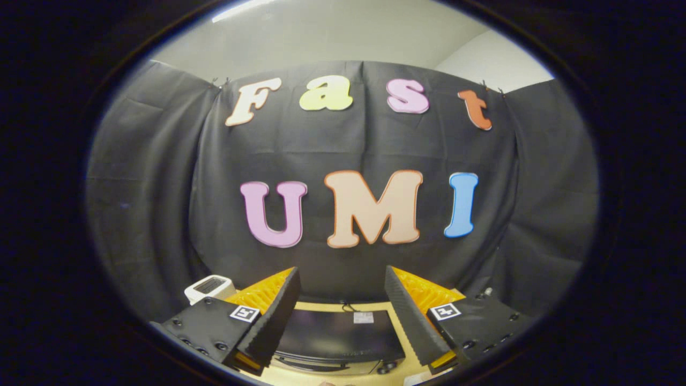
Input: In this image, is the surface at (223, 210) over 13 inches away from the camera?
A: Yes
B: No
Output: A
Input: what depth is the surface at (403, 194) at
A: 25.0 inches
B: 12.3 inches
Output: A
Input: In the actual world, the surface at (448, 249) is how far from the surface at (443, 191)?
A: 5.5 inches
B: 11.6 inches
C: 50.8 inches
D: 24.2 inches
Output: B
Input: What's the z-distance of the surface at (240, 105) from the camera?
A: 252.3 inches
B: 27.5 inches
C: 57.5 inches
D: 120.5 inches
Output: B
Input: How far apart are the surface at (473, 144) and the surface at (240, 105) in real space, point to point?
A: 48.2 inches
B: 82.7 inches
C: 28.1 inches
D: 16.4 inches
Output: A
